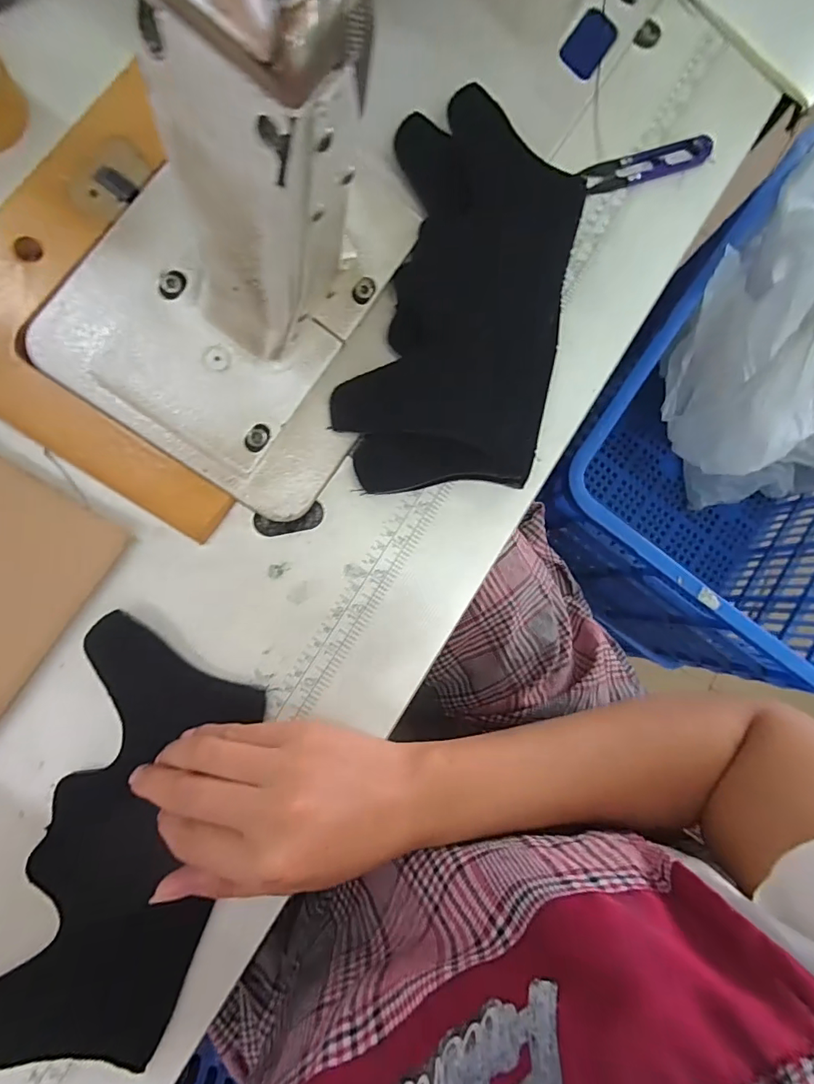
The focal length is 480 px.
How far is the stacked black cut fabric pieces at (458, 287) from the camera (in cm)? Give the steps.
Endpoints: (476, 83), (390, 494)
True size ≈ 26.5 cm
Size in the image = sqrt((476 - 390)^2 + (494 - 83)^2) = 420 px
Distance from the camera = focal length * true size / size in the image = 480 * 26.5 / 420 = 30.3 cm
